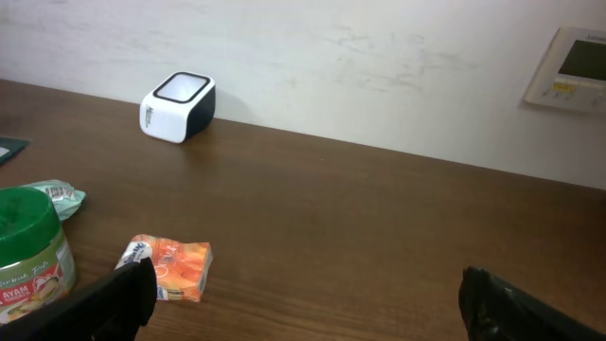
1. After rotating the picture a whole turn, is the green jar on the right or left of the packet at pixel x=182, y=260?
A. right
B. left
B. left
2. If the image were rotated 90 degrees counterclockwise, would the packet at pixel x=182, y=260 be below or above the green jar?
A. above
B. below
A. above
